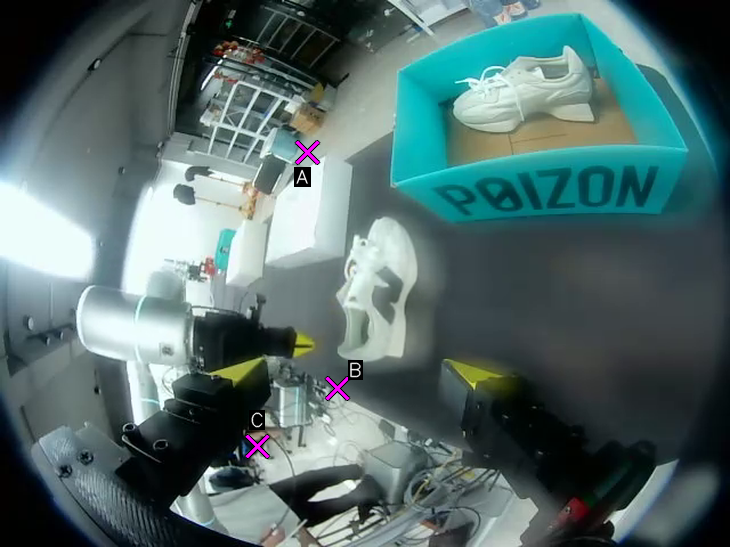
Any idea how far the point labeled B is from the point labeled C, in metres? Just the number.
2.27
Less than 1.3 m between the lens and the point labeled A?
nope
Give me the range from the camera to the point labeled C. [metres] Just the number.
1.93
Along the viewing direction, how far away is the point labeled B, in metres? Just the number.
0.59
